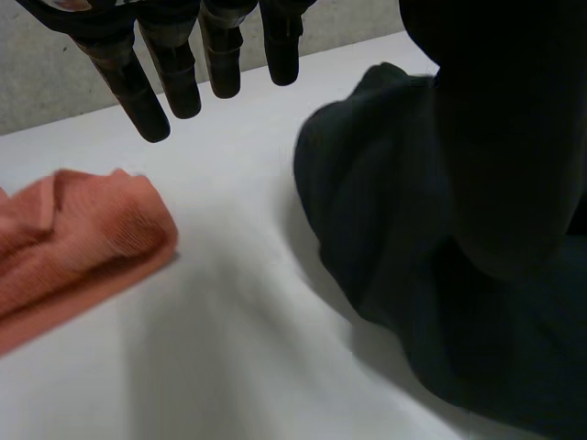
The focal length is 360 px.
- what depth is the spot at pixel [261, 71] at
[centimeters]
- Roughly 68.3 centimeters.
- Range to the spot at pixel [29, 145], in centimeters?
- Estimated at 51.2 centimeters.
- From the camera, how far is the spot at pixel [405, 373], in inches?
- Looks like 7.7 inches.
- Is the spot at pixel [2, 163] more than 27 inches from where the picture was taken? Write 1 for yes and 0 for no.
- 0
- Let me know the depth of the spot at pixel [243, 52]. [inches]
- I'd say 27.3 inches.
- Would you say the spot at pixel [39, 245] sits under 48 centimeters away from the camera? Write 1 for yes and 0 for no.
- 1
